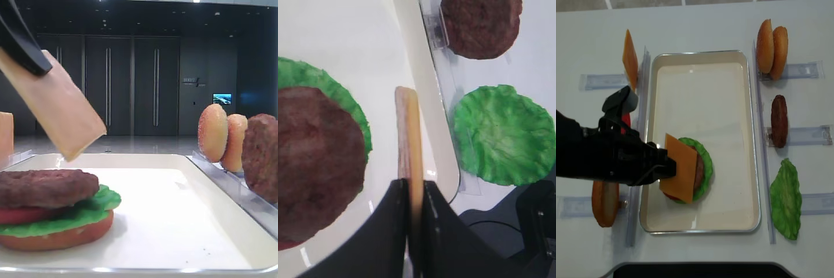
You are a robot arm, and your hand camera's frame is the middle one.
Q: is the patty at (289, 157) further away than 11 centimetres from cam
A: yes
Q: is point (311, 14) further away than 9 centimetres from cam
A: yes
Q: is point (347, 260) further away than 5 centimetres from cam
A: yes
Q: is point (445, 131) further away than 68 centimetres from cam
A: no
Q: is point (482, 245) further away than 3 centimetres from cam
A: yes
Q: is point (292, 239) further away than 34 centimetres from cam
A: no
